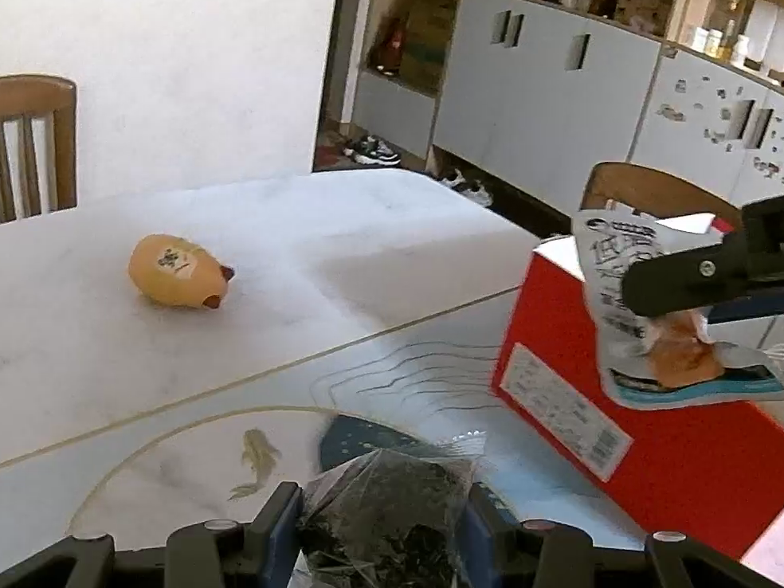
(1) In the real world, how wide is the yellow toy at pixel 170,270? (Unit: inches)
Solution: I'd put it at 1.8in.
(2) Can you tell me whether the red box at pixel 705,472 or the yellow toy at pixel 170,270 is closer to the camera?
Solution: That would be the red box.
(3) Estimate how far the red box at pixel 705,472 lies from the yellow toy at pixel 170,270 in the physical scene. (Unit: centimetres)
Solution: Looks like 34.8cm.
